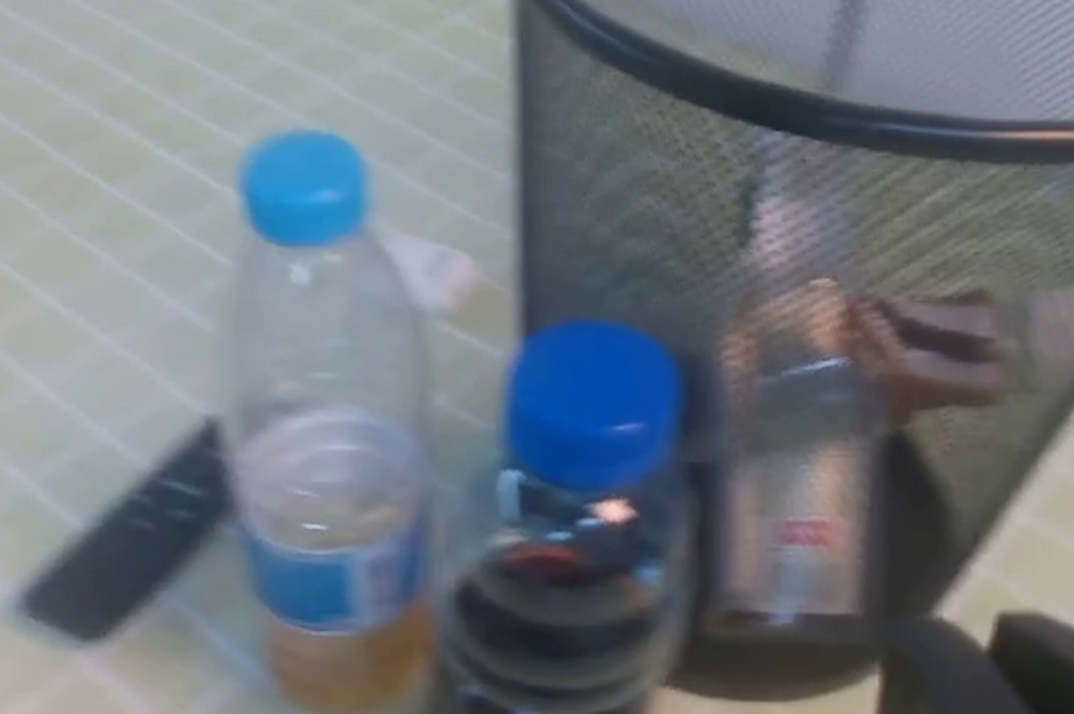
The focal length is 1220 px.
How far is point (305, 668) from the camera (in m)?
0.43
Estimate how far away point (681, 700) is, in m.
0.48
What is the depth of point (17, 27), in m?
0.77
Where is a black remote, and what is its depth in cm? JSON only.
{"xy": [108, 573], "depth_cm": 48.9}
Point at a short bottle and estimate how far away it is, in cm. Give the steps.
Position in the image: (328, 392)
Opposite edges: (222, 428), (424, 420)
Size in pixels = √((424 - 222)² + (428 - 420)²) = 202 px
Actual size ≈ 5.9 cm
Depth = focal length × actual size / size in pixels = 1220 × 5.9 / 202 = 35.6 cm
